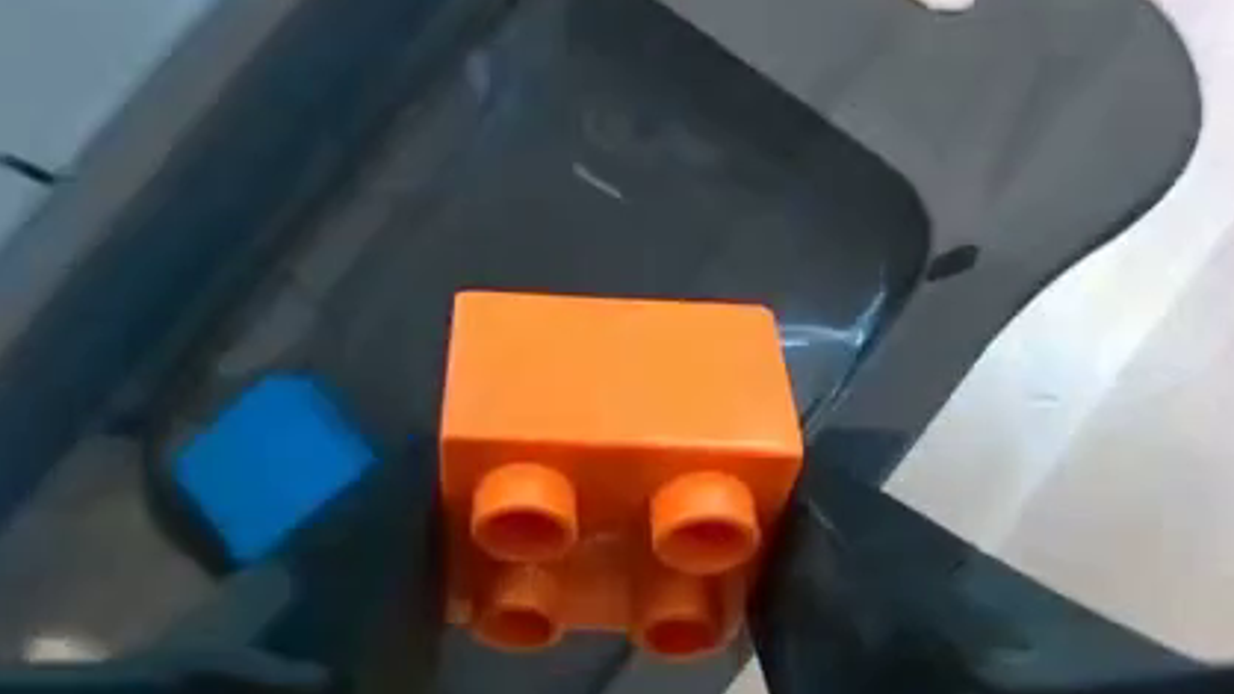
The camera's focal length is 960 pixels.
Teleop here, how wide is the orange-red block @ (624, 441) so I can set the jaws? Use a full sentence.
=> Measured across, the orange-red block @ (624, 441) comes to 3.1 cm.
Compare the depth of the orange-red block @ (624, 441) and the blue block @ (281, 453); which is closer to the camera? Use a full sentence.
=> Of the orange-red block @ (624, 441) and the blue block @ (281, 453), the one in front from the camera's view is the orange-red block.
